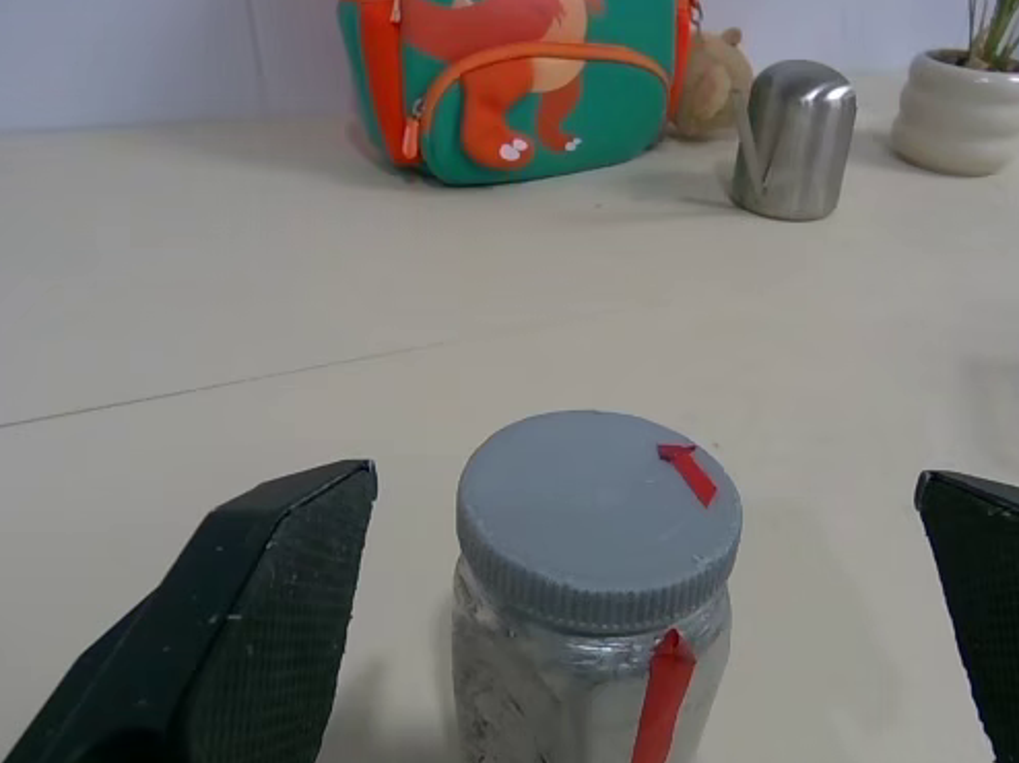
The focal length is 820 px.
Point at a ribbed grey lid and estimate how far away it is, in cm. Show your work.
Location: (584, 533)
Edges: (456, 521), (741, 521)
Apparent span = 741 - 456 = 285 px
Real span ≈ 4.3 cm
Depth = focal length · real span / apparent span = 820 · 4.3 / 285 = 12.4 cm
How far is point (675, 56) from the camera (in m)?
0.577
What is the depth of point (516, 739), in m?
0.133
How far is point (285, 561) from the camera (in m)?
0.074
